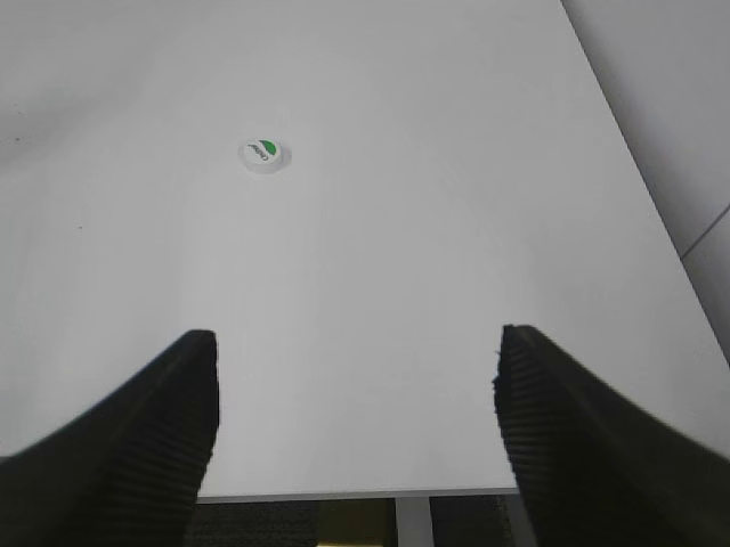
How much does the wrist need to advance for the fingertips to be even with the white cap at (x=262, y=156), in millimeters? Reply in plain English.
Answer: The gripper's remaining advance to be level with the white cap at (x=262, y=156) is 352mm.
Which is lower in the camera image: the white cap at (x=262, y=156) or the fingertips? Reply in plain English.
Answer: In the camera image, the fingertips appear lower than the white cap at (x=262, y=156).
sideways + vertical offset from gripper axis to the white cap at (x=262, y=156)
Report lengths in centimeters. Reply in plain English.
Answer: Aligning the claw with the white cap at (x=262, y=156) in the gripper's own frame takes 7.5cm to the left and 4.4cm down.
